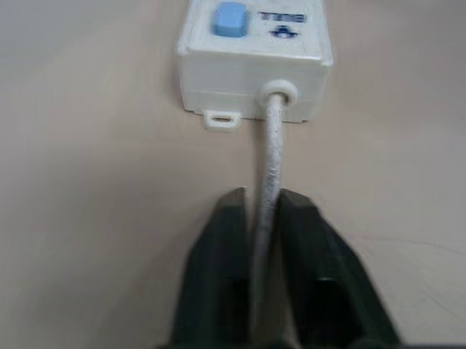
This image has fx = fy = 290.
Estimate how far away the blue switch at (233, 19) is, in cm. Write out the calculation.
Actual size ~ 1.3 cm
Edge pixels: (212, 19), (247, 19)
Size in pixels = 247 - 212 = 35 px
Depth = focal length * actual size / size in pixels = 290 * 1.3 / 35 = 10.8 cm
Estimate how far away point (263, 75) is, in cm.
11.1
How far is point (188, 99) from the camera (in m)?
0.12
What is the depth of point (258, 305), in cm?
8.1
